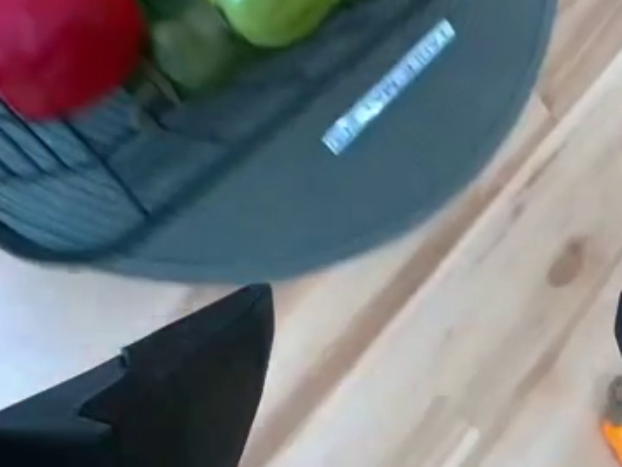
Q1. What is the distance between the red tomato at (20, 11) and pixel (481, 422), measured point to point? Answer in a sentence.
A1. In the real scene, the red tomato at (20, 11) and pixel (481, 422) are separated by 11.3 inches, point to point.

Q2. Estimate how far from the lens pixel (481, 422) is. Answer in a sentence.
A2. Pixel (481, 422) appears at a camera distance of 12.4 inches.

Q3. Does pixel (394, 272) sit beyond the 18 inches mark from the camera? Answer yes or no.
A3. No.

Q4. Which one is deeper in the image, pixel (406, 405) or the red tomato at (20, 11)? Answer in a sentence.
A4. For the red tomato at (20, 11) versus pixel (406, 405), the deeper object is pixel (406, 405).

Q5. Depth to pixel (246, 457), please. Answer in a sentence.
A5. The camera sees pixel (246, 457) at a depth of 11.2 inches.

